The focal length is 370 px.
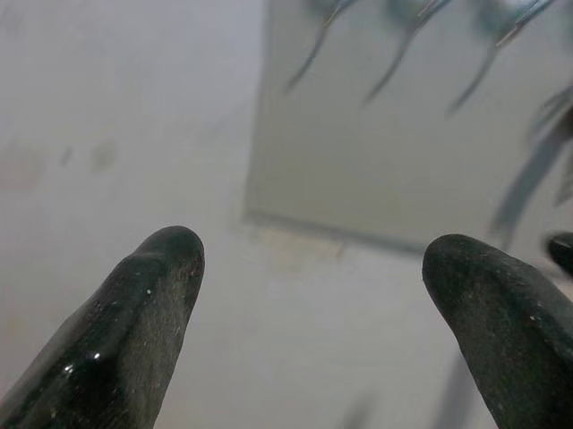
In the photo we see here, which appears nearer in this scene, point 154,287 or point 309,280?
point 154,287

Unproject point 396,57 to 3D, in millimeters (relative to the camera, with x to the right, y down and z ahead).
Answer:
(81, -118, 272)

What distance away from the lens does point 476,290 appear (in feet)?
0.26

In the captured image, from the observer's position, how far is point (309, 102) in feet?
0.96

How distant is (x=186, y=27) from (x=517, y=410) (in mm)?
325

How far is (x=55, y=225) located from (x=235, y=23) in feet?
0.90

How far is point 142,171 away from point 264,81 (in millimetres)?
143

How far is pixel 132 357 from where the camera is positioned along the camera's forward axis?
0.06 meters

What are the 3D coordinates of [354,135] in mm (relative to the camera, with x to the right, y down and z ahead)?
(53, -63, 294)

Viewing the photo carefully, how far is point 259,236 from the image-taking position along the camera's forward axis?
1.103 feet

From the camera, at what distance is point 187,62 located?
0.30 m

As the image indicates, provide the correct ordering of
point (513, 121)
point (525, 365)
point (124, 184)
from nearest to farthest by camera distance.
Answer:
point (525, 365) < point (513, 121) < point (124, 184)

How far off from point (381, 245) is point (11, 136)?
0.37 metres

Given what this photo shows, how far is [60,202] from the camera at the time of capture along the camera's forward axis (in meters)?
0.37

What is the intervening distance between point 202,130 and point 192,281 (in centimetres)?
24.9

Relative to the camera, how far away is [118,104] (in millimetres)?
328

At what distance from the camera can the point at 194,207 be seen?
34.1 centimetres

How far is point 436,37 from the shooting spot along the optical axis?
10.38 inches

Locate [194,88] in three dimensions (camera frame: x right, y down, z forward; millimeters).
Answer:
(-80, -107, 310)

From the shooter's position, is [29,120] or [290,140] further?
[29,120]

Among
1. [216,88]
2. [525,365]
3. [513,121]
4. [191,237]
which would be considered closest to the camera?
[525,365]

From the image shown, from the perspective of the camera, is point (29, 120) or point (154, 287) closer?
point (154, 287)

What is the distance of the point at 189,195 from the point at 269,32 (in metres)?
0.16
